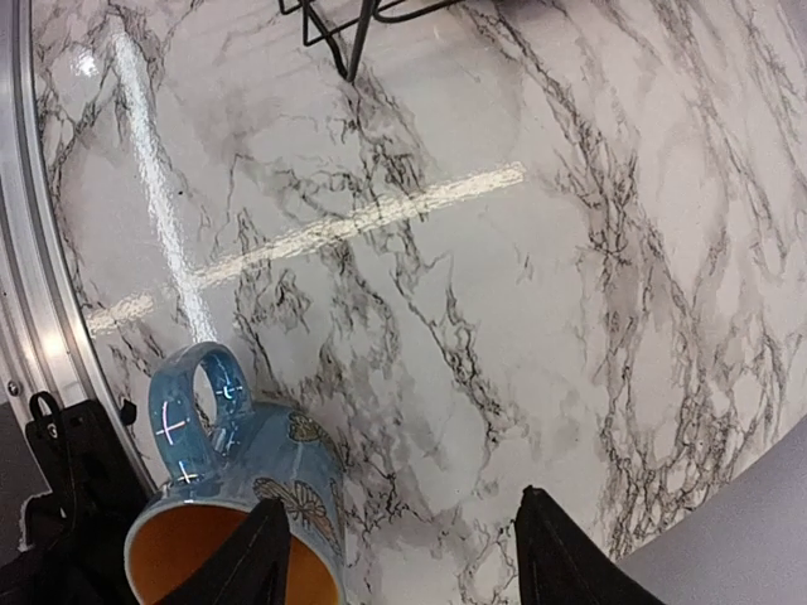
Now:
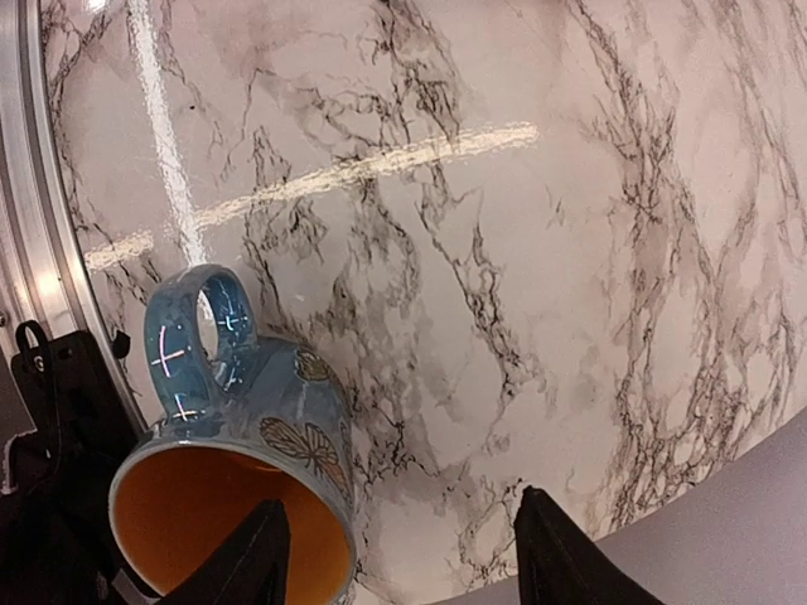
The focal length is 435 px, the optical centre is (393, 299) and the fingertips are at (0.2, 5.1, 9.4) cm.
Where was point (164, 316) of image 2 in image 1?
[166, 392]
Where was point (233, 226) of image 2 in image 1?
[225, 302]
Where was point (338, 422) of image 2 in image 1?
[328, 478]
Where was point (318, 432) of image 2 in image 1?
[307, 489]
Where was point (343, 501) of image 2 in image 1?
[330, 548]
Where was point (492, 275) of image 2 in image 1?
[467, 332]
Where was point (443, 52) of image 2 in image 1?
[407, 125]
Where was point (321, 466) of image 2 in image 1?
[309, 518]
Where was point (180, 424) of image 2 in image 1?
[184, 485]
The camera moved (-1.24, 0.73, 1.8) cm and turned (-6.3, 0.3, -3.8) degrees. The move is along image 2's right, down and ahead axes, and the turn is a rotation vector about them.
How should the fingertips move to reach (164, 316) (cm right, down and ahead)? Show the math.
In image 1: (166, 392)
Lens distortion: too large to triangulate
Depth by eye: about 11.9 cm
Right of the camera: about -6.9 cm
Down from the camera: about 0.5 cm
Offset = (right, down, depth) - fingertips = (-6.9, 0.5, 11.9) - (0.2, 5.1, 9.4) = (-7.1, -4.6, 2.5) cm
Between the fingers? no
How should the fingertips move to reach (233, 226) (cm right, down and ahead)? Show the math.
In image 1: (225, 302)
Lens distortion: too large to triangulate
Depth by eye: about 20.8 cm
Right of the camera: about -8.1 cm
Down from the camera: about -3.7 cm
Offset = (right, down, depth) - fingertips = (-8.1, -3.7, 20.8) - (0.2, 5.1, 9.4) = (-8.3, -8.8, 11.4) cm
Between the fingers? no
